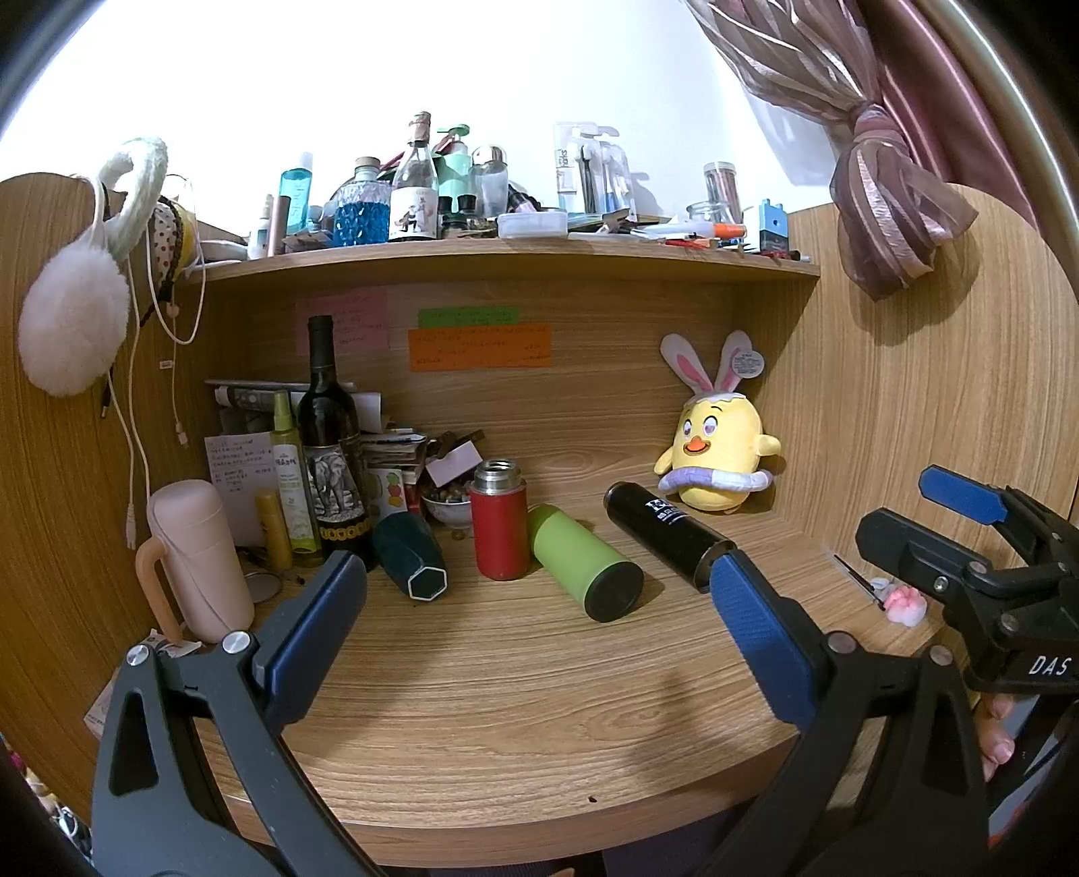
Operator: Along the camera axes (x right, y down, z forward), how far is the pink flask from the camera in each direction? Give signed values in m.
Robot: (-0.295, 0.107, 0.259)
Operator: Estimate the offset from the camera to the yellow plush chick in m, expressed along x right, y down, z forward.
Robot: (0.249, 0.021, 0.537)
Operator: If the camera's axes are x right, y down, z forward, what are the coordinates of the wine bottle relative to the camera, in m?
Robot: (-0.216, 0.003, 0.394)
